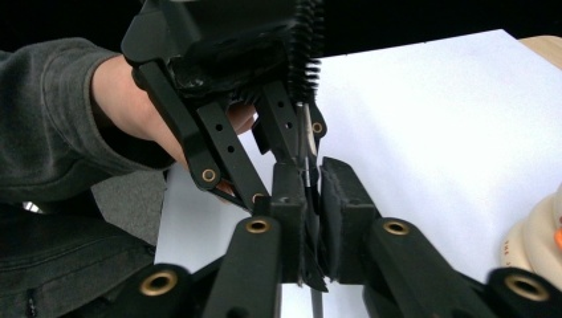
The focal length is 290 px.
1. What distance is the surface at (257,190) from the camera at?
Around 0.147 m.
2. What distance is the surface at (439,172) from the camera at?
Around 0.281 m.
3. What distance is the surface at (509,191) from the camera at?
Around 0.260 m.
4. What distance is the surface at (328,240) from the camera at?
Around 0.086 m.
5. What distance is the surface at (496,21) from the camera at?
Around 0.775 m.
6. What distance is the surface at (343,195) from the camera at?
Around 0.078 m.
